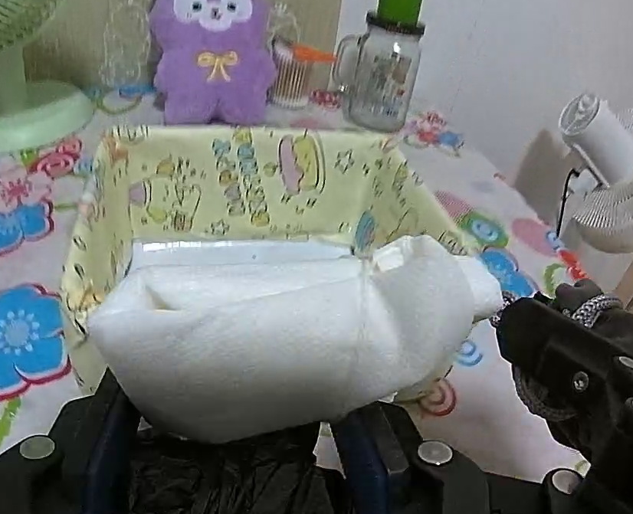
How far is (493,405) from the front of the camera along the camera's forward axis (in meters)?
0.286

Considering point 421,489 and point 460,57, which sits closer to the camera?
point 421,489

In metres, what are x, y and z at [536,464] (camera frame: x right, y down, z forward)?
(0.143, 0.129, 0.255)

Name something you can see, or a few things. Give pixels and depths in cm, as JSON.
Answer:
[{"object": "white fan", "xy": [626, 178], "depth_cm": 69.3}, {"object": "white cloth roll", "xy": [281, 338], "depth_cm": 8.7}, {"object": "purple plush", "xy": [212, 47], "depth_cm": 47.2}, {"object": "green lid", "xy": [402, 2], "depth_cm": 48.4}, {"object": "yellow cartoon-print box", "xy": [250, 193], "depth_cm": 32.0}]

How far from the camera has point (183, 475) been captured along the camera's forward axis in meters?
0.092

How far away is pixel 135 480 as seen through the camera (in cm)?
8.9

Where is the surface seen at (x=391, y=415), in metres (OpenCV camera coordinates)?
(0.017, 0.034, 0.097)

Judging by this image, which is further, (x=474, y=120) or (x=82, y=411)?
(x=474, y=120)

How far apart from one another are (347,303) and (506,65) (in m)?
0.797

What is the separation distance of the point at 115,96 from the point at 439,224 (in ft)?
1.544

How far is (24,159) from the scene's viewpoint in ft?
1.326

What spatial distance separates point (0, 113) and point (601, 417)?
569 millimetres

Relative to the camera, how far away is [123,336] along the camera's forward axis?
8.1 centimetres

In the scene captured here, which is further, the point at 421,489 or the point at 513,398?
the point at 513,398

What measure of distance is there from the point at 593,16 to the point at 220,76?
2.404 ft

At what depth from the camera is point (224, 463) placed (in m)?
0.095

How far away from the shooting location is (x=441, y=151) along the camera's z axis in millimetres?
569

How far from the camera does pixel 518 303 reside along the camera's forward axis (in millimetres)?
128
